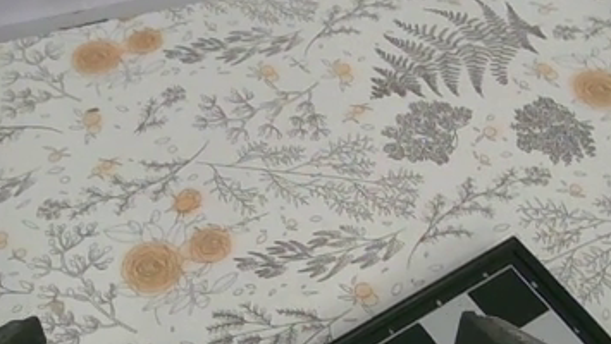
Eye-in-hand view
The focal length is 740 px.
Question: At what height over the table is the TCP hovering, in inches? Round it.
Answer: 11

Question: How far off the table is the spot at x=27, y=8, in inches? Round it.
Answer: 0

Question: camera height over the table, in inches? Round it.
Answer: 16

